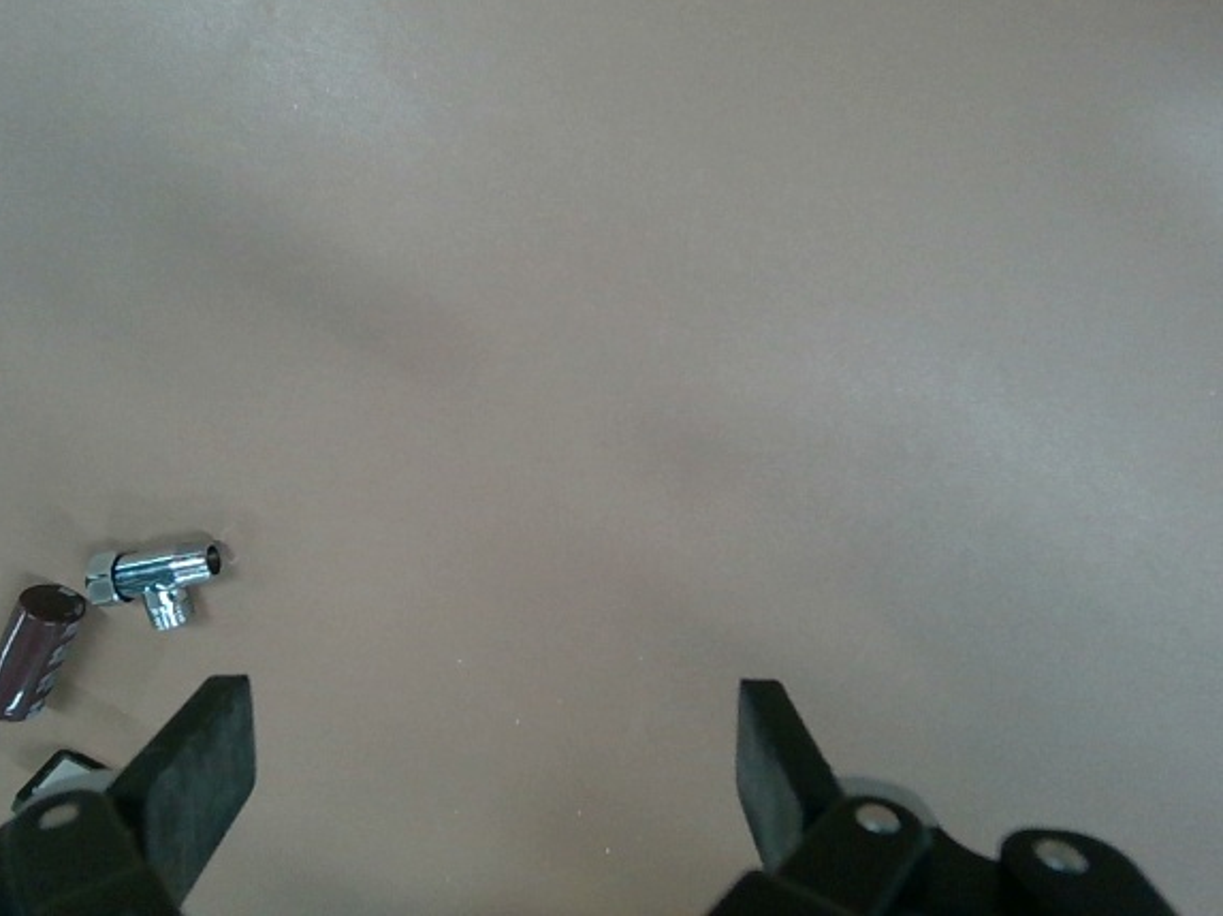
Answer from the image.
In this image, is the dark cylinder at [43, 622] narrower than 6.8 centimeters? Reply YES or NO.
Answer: YES
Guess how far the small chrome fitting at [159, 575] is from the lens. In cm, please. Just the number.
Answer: 38.3
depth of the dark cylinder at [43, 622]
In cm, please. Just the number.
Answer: 38.5
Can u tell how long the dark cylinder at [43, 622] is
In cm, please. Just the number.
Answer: 6.6
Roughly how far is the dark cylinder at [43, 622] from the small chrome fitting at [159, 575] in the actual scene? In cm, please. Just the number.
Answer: 6.0
